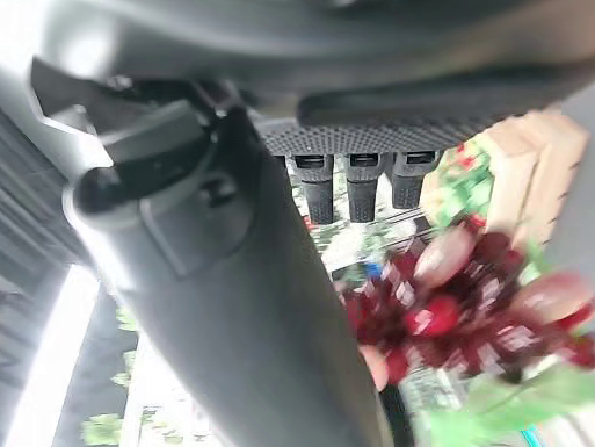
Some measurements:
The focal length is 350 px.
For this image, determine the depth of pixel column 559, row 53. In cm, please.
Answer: 4.7cm
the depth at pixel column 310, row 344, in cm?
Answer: 6.6cm
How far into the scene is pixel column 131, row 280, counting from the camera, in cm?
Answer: 5.5cm
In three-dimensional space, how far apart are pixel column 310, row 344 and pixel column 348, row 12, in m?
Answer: 0.053m
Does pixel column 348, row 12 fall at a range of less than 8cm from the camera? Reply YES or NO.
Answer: YES
